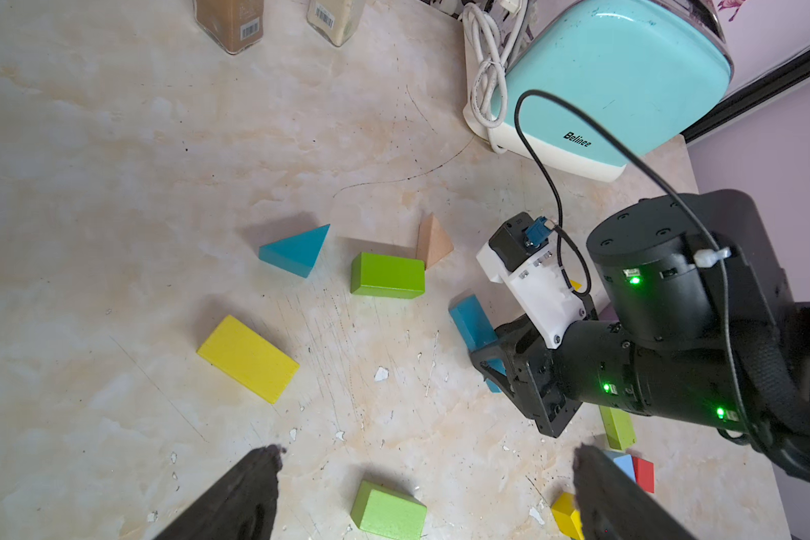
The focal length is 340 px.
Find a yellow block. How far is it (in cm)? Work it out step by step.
Position in the image: (233, 348)
Edge pixels: (212, 333), (286, 386)
Size in the image = sqrt((286 - 212)^2 + (386 - 333)^2) = 91 px
True size: about 5.9 cm
Distance = focal length * true size / size in the image = 340 * 5.9 / 91 = 22.0 cm
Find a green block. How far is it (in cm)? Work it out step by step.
Position in the image: (387, 513)
Edge pixels: (354, 502), (423, 526)
Size in the image = sqrt((423 - 354)^2 + (526 - 502)^2) = 73 px
True size: about 5.4 cm
Distance = focal length * true size / size in the image = 340 * 5.4 / 73 = 25.2 cm
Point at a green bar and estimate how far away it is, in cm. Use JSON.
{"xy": [618, 428], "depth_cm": 39.4}
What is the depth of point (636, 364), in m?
0.214
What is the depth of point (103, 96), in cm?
25.6
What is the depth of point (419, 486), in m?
0.290
